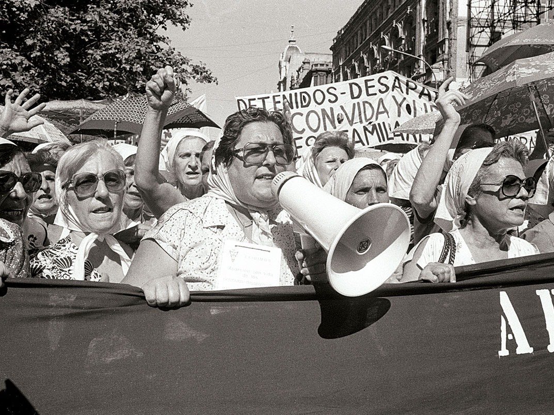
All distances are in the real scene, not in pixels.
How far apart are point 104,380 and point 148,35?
14.1 m

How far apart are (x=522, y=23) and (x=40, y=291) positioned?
31388mm

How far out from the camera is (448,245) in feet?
9.11

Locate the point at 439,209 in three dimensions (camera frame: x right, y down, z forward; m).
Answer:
(0.86, 0.01, 3.21)

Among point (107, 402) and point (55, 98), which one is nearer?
point (107, 402)

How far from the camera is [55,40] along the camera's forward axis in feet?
42.0

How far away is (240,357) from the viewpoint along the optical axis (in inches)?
85.4

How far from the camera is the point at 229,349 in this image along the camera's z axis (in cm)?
217

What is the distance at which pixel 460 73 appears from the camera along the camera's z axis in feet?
102

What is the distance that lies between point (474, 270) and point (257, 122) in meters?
1.08

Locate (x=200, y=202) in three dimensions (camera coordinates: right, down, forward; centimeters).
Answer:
(-31, -2, 249)

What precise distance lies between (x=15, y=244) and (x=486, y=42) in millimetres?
32153

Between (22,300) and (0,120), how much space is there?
72.8 inches

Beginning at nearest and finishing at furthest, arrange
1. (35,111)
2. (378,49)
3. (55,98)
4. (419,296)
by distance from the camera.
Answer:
1. (419,296)
2. (35,111)
3. (55,98)
4. (378,49)

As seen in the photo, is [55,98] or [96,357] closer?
[96,357]

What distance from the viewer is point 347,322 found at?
7.51ft

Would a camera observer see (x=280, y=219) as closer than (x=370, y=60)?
Yes

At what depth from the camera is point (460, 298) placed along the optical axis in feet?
8.09

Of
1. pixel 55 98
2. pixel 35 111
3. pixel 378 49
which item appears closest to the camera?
pixel 35 111

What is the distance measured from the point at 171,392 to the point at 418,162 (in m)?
2.80

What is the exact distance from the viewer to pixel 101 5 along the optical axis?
13.9 metres

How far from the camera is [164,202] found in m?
3.28

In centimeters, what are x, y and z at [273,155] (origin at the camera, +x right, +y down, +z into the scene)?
(-1, -21, 251)
